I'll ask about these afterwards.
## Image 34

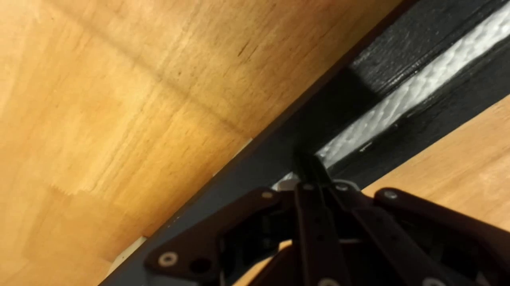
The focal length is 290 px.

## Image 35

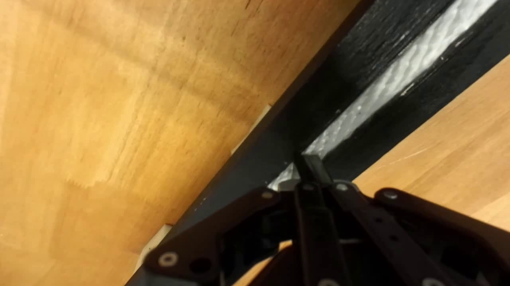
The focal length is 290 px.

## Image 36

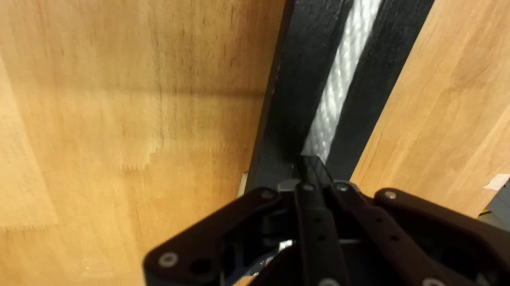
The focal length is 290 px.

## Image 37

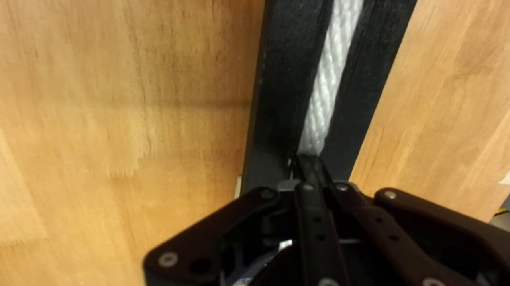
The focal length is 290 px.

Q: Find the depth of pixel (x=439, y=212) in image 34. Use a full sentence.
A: Relative to the camera, pixel (x=439, y=212) in image 34 sits at a depth of 10.9 centimeters.
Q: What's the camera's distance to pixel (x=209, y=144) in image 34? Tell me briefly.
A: The camera depth at pixel (x=209, y=144) in image 34 is 23.4 centimeters.
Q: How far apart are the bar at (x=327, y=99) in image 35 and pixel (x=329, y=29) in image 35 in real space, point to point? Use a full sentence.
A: The straight-line distance between the bar at (x=327, y=99) in image 35 and pixel (x=329, y=29) in image 35 is 5.8 centimeters.
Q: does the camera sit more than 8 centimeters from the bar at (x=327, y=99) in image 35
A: yes
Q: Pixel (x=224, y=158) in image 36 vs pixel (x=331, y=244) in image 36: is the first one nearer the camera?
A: no
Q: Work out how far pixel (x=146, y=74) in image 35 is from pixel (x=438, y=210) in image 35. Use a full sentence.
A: In the real scene, pixel (x=146, y=74) in image 35 and pixel (x=438, y=210) in image 35 are separated by 18.5 centimeters, point to point.
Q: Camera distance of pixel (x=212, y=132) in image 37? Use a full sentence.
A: The picture puts pixel (x=212, y=132) in image 37 at a depth of 21.2 centimeters.
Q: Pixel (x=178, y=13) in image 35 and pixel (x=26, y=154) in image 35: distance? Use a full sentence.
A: From pixel (x=178, y=13) in image 35 to pixel (x=26, y=154) in image 35 it is 18.5 centimeters.
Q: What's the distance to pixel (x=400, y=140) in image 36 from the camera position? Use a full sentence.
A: In camera coordinates, pixel (x=400, y=140) in image 36 has a depth of 26.3 centimeters.
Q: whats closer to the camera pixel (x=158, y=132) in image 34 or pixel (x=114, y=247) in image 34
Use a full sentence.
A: For pixel (x=158, y=132) in image 34 versus pixel (x=114, y=247) in image 34, closer to the camera is pixel (x=158, y=132) in image 34.
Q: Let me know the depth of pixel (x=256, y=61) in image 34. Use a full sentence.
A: The range from the camera to pixel (x=256, y=61) in image 34 is 19.4 centimeters.
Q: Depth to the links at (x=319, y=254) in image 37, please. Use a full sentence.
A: The camera sees the links at (x=319, y=254) in image 37 at a depth of 7.9 centimeters.
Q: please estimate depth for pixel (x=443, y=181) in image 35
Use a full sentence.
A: Pixel (x=443, y=181) in image 35 has a depth from the camera of 24.8 centimeters.
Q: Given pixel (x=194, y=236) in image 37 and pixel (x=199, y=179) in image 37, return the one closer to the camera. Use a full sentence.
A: Checking pixel (x=194, y=236) in image 37 against pixel (x=199, y=179) in image 37, the one with less depth is pixel (x=194, y=236) in image 37.
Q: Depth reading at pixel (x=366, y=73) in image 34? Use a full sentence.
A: From where the picture was taken, pixel (x=366, y=73) in image 34 is about 13.7 centimeters away.
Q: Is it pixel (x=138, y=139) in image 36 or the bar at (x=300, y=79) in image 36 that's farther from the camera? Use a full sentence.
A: Between pixel (x=138, y=139) in image 36 and the bar at (x=300, y=79) in image 36, the more distant from the lens is pixel (x=138, y=139) in image 36.
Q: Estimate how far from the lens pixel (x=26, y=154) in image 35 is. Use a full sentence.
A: From the lens, pixel (x=26, y=154) in image 35 is about 24.7 centimeters away.
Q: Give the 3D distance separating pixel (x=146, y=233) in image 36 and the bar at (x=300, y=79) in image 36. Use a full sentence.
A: In the real scene, pixel (x=146, y=233) in image 36 and the bar at (x=300, y=79) in image 36 are separated by 21.3 centimeters, point to point.
